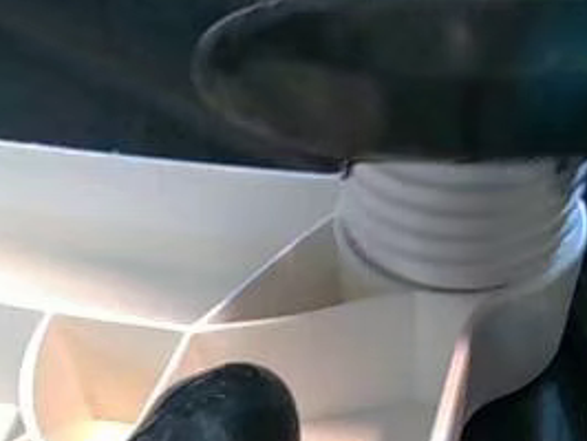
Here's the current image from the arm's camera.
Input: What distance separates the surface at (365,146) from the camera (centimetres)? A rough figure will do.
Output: about 14 cm
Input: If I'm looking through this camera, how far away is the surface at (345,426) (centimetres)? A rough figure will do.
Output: about 18 cm
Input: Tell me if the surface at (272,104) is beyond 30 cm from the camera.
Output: no
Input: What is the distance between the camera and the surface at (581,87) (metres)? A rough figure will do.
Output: about 0.12 m
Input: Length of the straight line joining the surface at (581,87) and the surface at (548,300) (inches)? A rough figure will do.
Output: about 3 in
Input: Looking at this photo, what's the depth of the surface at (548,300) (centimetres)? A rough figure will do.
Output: about 18 cm
